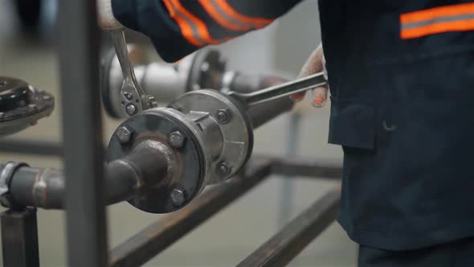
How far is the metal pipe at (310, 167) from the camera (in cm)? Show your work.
Edges: (270, 166), (342, 171)
Actual span ≈ 17.0 cm
Span in pixels = √((342 - 270)² + (171 - 166)²) = 72 px
Focal length ≈ 1120 px
Depth = focal length · actual span / span in pixels = 1120 · 17.0 / 72 = 264.4 cm
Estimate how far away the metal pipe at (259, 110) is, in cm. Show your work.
Edges: (238, 72), (265, 123)
Actual span ≈ 11.9 cm
Span in pixels = √((265 - 238)² + (123 - 72)²) = 58 px
Depth = focal length · actual span / span in pixels = 1120 · 11.9 / 58 = 229.8 cm
